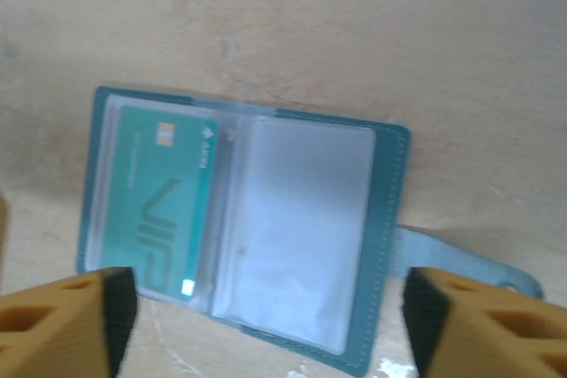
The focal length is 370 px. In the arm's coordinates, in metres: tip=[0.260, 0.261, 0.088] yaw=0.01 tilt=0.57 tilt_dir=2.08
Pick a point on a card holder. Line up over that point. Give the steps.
Card holder: at (251, 215)
Spot straight below the gripper: (314, 236)
Error right in the picture ~ -0.028 m
Error up in the picture ~ 0.008 m
Picture right, in the arm's axes = (cos(yaw), sin(yaw)) = (cos(0.01), sin(0.01)) = (1.000, 0.010)
Picture up, in the arm's axes = (-sin(yaw), cos(yaw)) = (-0.010, 1.000)
Move = error right * picture right + error up * picture up = -0.028 * (1.000, 0.010) + 0.008 * (-0.010, 1.000) = (-0.028, 0.008) m
Goal = tip + move = (0.260, 0.261) + (-0.028, 0.008) = (0.232, 0.269) m
Length of the move = sqrt((-0.028)**2 + 0.008**2) = 0.029 m
Lined up to begin with (within 0.02 m)? 0.029 >= 0.02, so no
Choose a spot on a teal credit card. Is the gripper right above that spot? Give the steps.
Teal credit card: at (163, 151)
Spot straight below the gripper: (314, 236)
Error right in the picture ~ -0.070 m
Error up in the picture ~ 0.037 m
Picture right, in the arm's axes = (cos(yaw), sin(yaw)) = (cos(0.01), sin(0.01)) = (1.000, 0.010)
Picture up, in the arm's axes = (-sin(yaw), cos(yaw)) = (-0.010, 1.000)
Move = error right * picture right + error up * picture up = -0.070 * (1.000, 0.010) + 0.037 * (-0.010, 1.000) = (-0.070, 0.036) m
Goal = tip + move = (0.260, 0.261) + (-0.070, 0.036) = (0.190, 0.297) m
Length of the move = sqrt((-0.070)**2 + 0.036**2) = 0.079 m
Lined up (within 0.02 m)? 0.079 >= 0.02, so no
